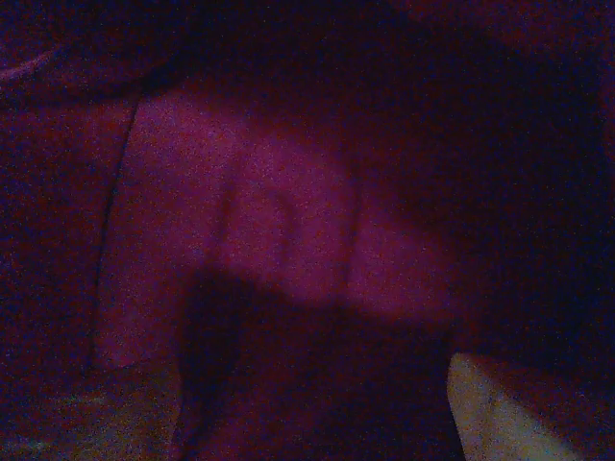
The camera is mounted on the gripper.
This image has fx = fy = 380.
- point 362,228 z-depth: 10.3 centimetres
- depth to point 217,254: 10.3 centimetres
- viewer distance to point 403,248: 10.3 centimetres
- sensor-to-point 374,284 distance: 10.3 centimetres
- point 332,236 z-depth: 10.2 centimetres
